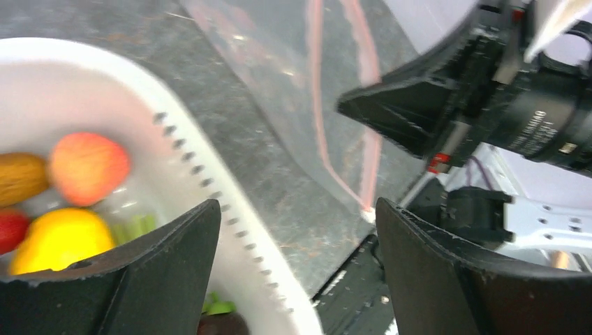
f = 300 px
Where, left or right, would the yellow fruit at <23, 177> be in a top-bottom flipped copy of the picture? Left
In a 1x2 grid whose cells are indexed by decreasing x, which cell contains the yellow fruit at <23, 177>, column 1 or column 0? Column 1
